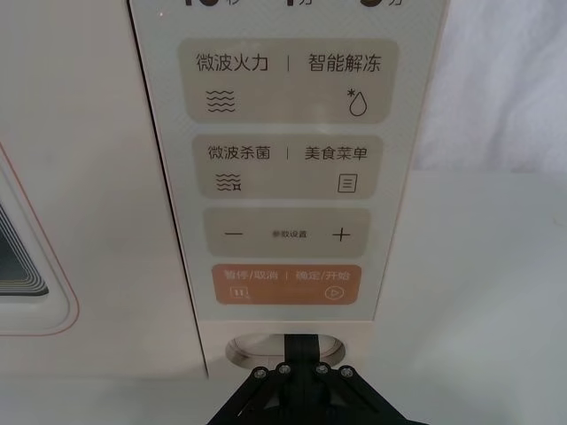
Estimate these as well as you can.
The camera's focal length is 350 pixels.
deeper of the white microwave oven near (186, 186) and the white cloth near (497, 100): The white cloth
